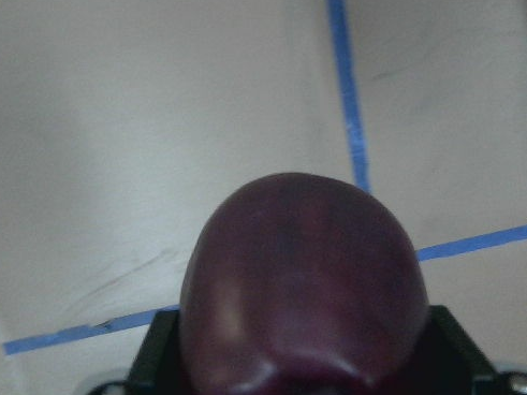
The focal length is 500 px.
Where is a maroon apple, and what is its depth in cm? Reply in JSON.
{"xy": [306, 306], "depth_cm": 10.7}
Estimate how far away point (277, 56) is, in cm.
28.1
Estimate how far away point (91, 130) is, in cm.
28.9
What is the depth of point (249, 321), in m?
0.11
